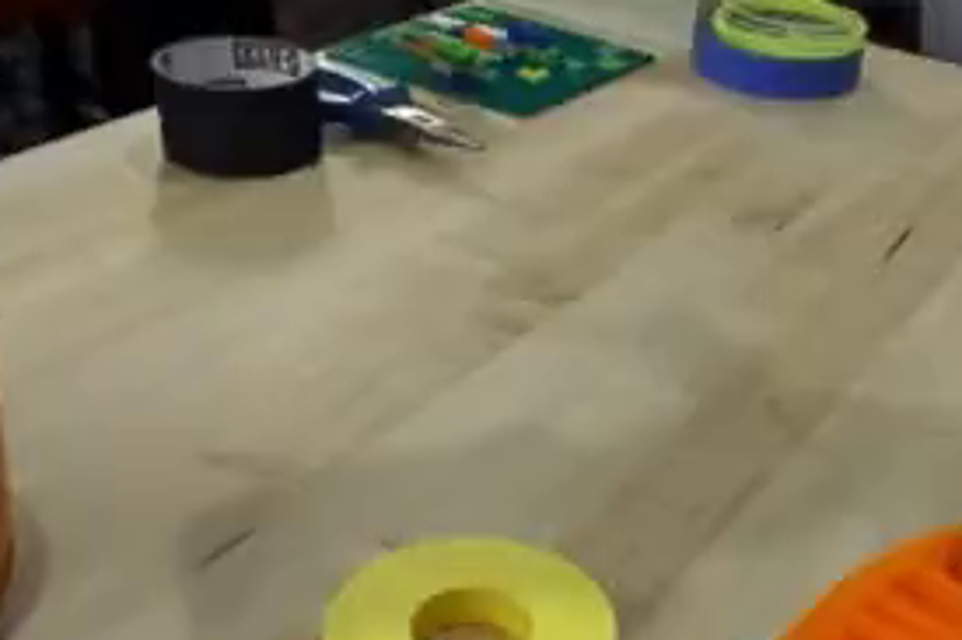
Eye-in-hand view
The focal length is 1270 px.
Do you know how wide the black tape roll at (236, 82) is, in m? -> 0.080 m.
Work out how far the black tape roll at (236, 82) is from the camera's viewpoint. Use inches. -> 26.1 in.
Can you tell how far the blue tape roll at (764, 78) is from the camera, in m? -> 0.860 m.
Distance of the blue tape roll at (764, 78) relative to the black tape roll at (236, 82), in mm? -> 357 mm.
